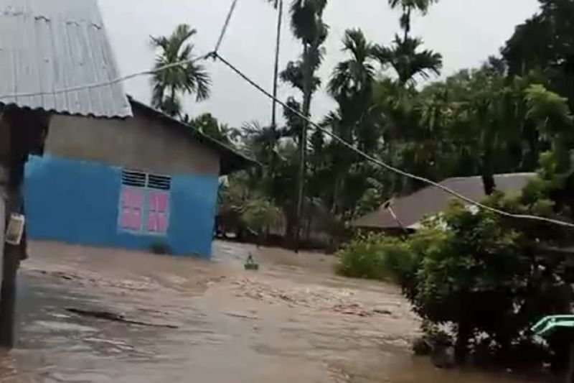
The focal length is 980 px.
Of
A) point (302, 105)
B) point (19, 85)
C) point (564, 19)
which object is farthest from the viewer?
point (302, 105)

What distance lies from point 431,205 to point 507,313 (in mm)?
22536

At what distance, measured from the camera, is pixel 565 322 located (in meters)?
8.57

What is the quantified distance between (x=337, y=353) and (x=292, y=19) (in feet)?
94.8

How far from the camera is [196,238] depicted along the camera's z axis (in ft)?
96.6

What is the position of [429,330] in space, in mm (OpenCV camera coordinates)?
(1954, 1899, 13445)

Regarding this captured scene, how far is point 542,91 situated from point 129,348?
6.04 m

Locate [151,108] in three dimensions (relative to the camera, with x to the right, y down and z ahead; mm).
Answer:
(-3857, -2353, 27953)

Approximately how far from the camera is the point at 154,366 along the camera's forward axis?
1048cm

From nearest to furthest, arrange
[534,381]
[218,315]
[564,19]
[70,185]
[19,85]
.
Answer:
[19,85] < [534,381] < [218,315] < [70,185] < [564,19]

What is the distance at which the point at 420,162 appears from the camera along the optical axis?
118 ft

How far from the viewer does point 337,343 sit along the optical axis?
13.9 metres

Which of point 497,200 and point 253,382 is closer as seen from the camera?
point 253,382

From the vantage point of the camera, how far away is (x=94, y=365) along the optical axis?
10188 millimetres

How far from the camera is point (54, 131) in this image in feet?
94.2

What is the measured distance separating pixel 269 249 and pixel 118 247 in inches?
572

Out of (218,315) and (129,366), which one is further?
(218,315)

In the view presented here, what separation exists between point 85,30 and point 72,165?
804 inches

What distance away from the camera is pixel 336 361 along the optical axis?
1219 cm

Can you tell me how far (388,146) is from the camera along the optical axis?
3984cm

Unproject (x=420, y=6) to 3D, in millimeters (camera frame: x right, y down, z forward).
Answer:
(5554, -7695, 40906)

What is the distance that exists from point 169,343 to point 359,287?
13244mm
